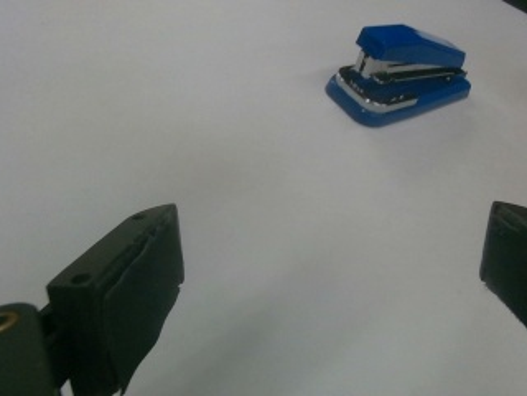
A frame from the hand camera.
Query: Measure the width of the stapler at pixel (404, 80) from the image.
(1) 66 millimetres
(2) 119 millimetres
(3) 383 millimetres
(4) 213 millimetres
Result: 1
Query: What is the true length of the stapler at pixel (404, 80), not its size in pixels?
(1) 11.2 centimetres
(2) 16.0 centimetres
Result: 1
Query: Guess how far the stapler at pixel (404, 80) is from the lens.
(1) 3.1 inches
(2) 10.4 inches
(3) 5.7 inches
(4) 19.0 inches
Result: 2
